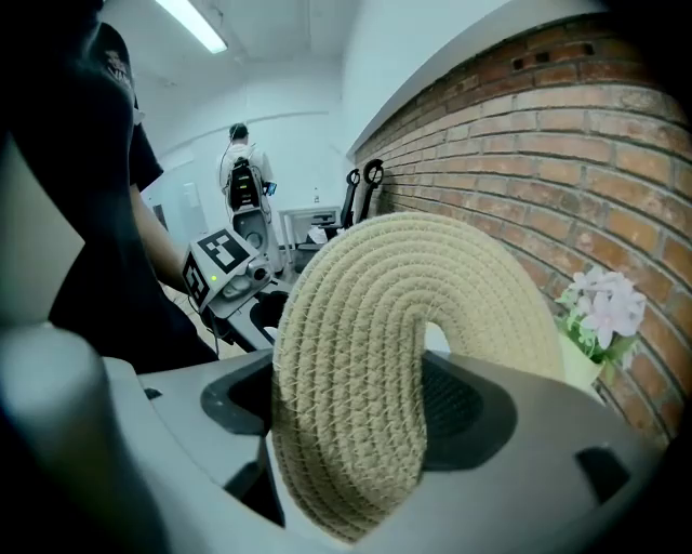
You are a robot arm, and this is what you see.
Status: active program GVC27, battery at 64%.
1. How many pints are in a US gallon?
8 pints
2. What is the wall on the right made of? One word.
Brick
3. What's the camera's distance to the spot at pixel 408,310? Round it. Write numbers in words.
three inches
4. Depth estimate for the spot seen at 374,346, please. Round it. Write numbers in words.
three inches
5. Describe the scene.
A wide-angle view shows a beige woven item at the grey gripper in a white room with a brick wall on the right. A person in dark clothing stands close by on the left, near a device with black-and-white markers, and another person wearing a backpack-like device stands farther back. Pale pink flowers are visible on the right.
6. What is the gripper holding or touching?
A beige, coiled woven item
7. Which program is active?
GVC27
